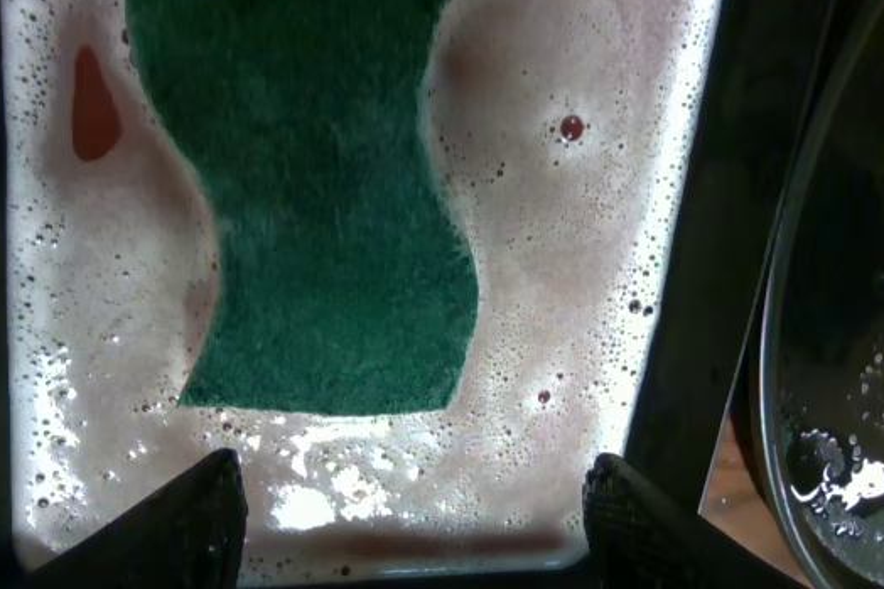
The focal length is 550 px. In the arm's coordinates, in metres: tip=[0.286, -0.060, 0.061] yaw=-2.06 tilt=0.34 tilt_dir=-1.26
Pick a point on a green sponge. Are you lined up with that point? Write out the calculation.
Green sponge: at (282, 64)
Going straight down, the gripper lands at: (359, 360)
Offset right in the image ≈ -0.018 m
Offset up in the image ≈ 0.076 m
Image right, in the arm's axes = (cos(yaw), sin(yaw)) = (cos(-2.06), sin(-2.06)) = (-0.470, -0.883)
Image up, in the arm's axes = (-sin(yaw), cos(yaw)) = (0.883, -0.470)
Move = offset right × image right + offset up × image up = -0.018 × (-0.470, -0.883) + 0.076 × (0.883, -0.470) = (0.076, -0.020) m
Target = tip + move = (0.286, -0.060) + (0.076, -0.020) = (0.362, -0.080) m
Length of the move = √(0.076² + (-0.020)²) = 0.079 m
Lined up (within 0.02 m)? 0.079 ≥ 0.02, so no
